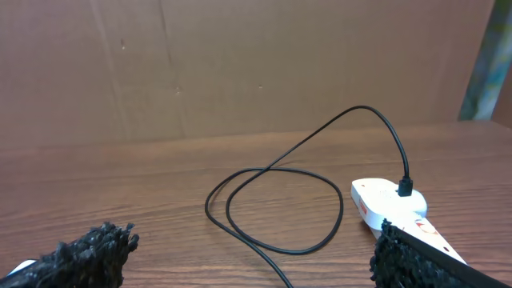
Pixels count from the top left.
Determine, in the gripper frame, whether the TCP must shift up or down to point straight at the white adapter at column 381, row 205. down
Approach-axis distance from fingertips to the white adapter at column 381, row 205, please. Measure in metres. 0.168
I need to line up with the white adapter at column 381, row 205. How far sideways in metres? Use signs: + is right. 0.145
